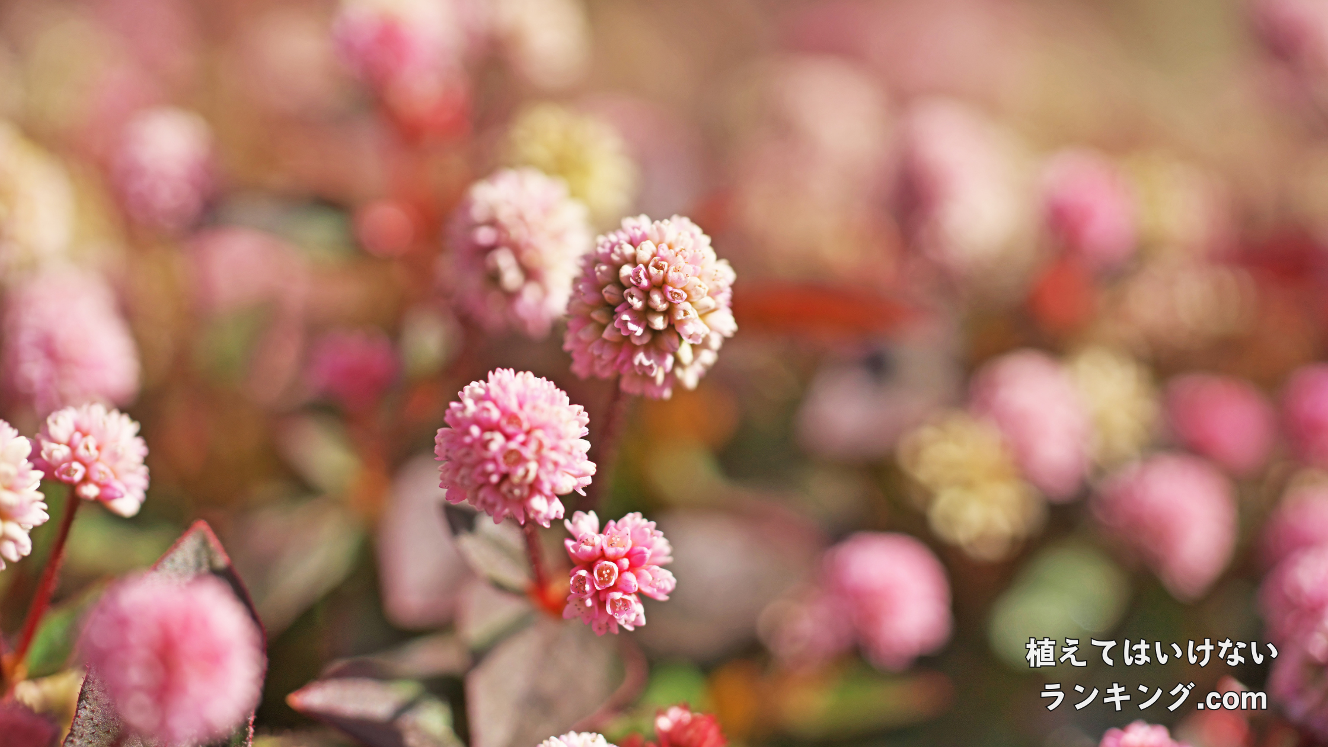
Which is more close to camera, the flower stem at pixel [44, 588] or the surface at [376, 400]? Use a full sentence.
Of the flower stem at pixel [44, 588] and the surface at [376, 400], the one in front from the camera's view is the flower stem at pixel [44, 588].
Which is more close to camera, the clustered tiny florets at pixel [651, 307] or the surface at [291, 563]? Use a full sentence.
Of the clustered tiny florets at pixel [651, 307] and the surface at [291, 563], the one in front from the camera's view is the clustered tiny florets at pixel [651, 307].
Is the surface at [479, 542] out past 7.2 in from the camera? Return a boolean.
false
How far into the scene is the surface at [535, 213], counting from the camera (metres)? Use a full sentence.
Seen from the camera, the surface at [535, 213] lies at a depth of 0.079 m.
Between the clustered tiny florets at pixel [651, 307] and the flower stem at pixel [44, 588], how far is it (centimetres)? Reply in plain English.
Straight-line distance, the flower stem at pixel [44, 588] to the clustered tiny florets at pixel [651, 307]: 3.8 cm.
